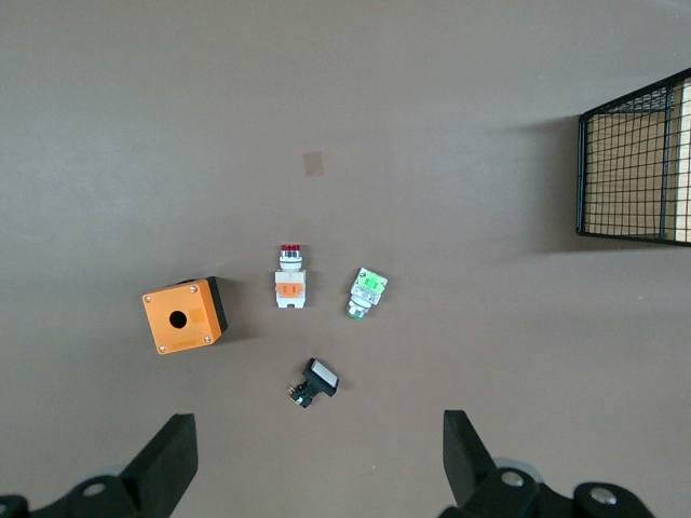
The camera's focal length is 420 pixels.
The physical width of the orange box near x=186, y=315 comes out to 8.8 centimeters.
